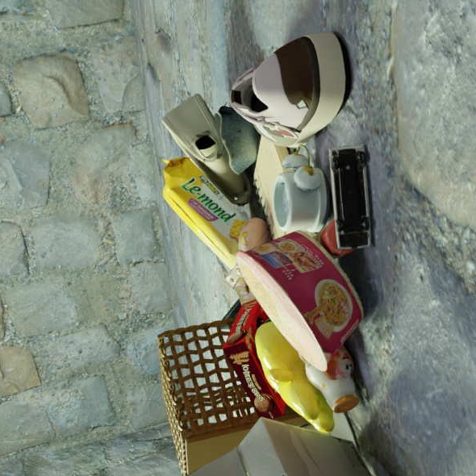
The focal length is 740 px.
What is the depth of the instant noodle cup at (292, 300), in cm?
89.4
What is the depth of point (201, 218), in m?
1.298
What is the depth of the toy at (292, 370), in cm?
104.3
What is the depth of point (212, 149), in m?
1.226
